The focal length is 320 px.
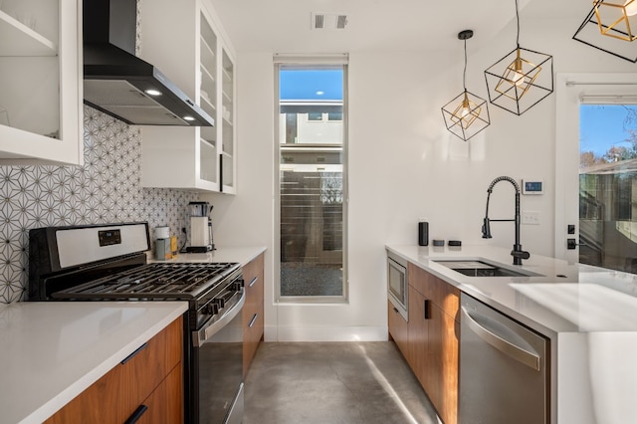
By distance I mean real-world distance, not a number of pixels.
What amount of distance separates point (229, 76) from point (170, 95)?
155 centimetres

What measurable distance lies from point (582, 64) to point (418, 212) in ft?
6.57

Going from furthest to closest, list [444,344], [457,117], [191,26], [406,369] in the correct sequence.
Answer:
[457,117], [406,369], [191,26], [444,344]

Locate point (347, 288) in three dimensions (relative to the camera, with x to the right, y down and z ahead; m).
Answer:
(0.28, 0.73, 3.08)

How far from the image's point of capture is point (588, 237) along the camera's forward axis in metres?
2.93

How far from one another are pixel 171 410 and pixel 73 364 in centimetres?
51

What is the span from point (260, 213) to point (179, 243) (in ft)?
2.43

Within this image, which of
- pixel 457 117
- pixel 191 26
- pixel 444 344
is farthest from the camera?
pixel 457 117

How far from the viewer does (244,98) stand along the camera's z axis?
9.86 feet

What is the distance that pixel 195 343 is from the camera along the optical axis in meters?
1.18

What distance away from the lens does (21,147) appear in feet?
2.72

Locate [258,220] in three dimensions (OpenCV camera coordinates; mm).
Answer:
(-564, 79, 3018)

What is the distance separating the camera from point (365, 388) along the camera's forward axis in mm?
2191

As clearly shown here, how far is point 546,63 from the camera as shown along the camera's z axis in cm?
291

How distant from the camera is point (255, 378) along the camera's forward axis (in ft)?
7.60

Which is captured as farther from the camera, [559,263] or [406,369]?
[406,369]

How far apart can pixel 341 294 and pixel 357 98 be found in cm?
187

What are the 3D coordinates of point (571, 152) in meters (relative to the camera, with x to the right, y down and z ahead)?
(2.29, -0.54, 2.92)

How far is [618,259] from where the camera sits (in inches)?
113

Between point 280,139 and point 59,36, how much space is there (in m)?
2.22

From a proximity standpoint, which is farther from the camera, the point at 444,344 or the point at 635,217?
the point at 635,217

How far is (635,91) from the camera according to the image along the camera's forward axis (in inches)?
114

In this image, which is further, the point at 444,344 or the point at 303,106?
the point at 303,106
